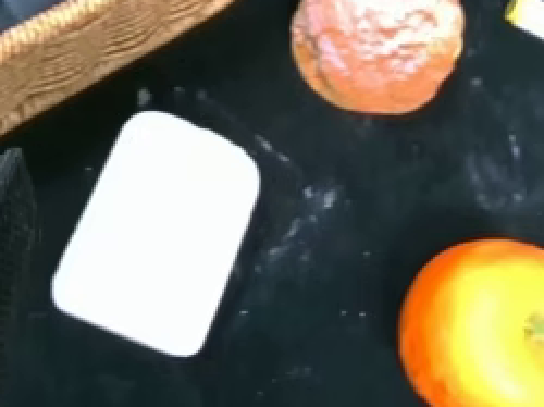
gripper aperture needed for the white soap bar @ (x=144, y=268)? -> approximately 5.9 cm
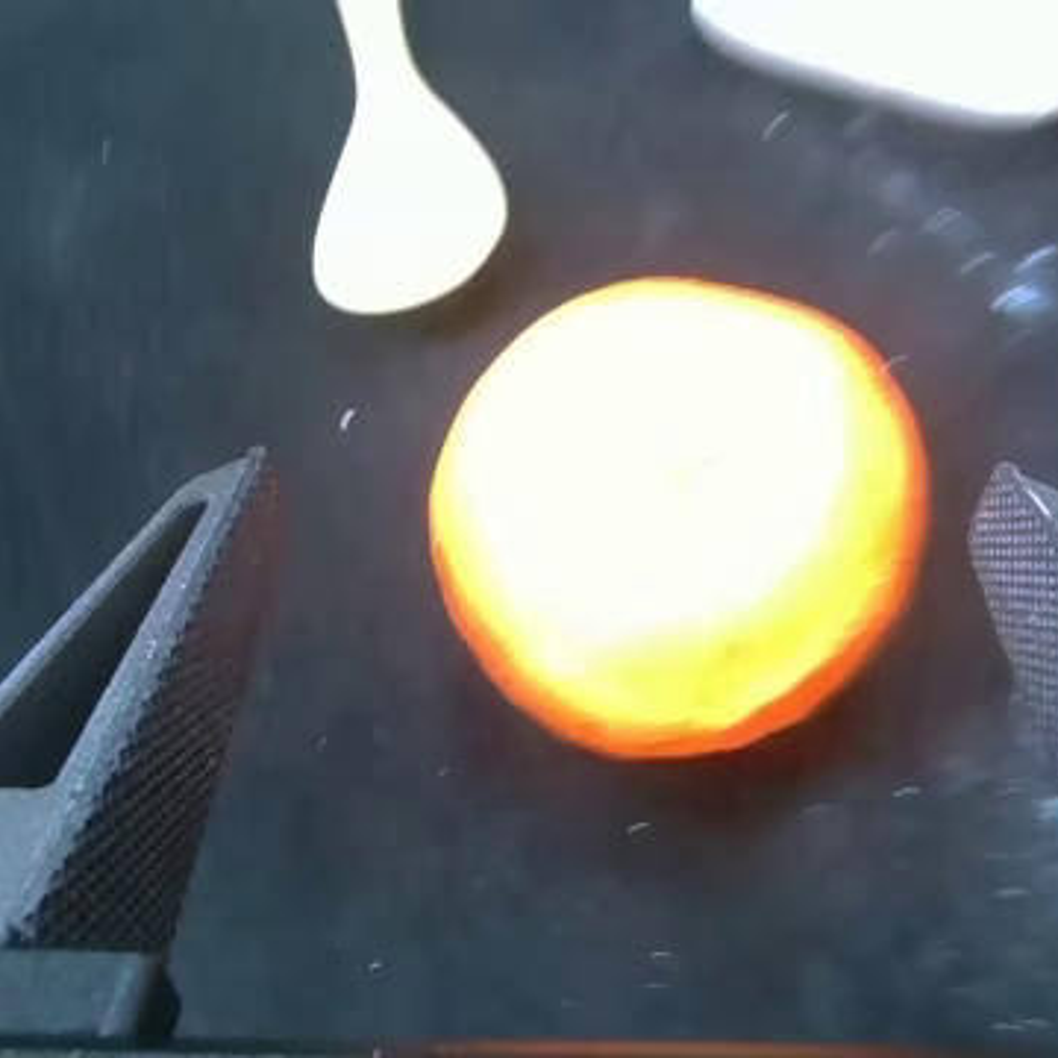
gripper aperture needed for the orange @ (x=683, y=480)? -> approximately 7.1 cm
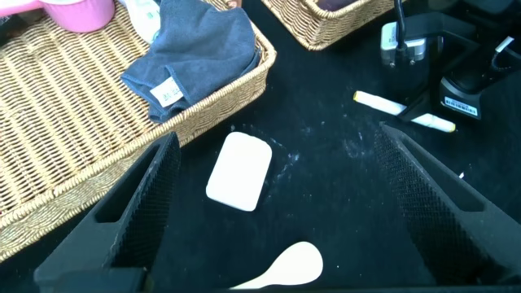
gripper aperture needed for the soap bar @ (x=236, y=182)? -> approximately 5.8 cm
